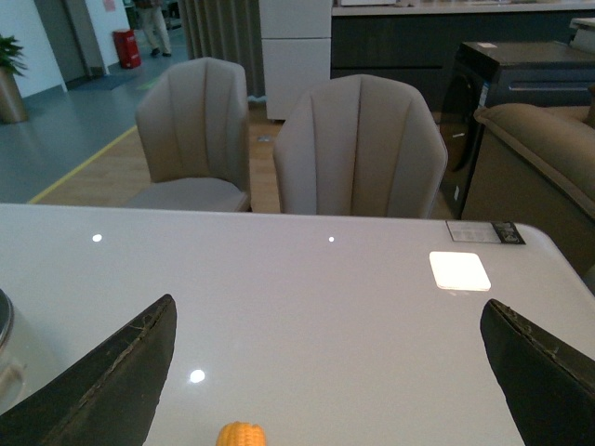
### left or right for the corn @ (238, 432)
Left

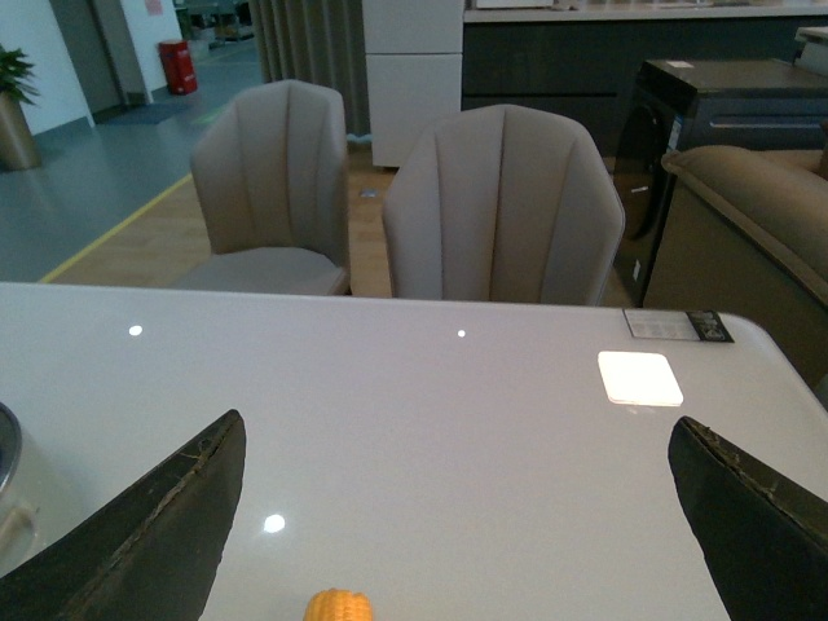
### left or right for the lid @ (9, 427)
Left

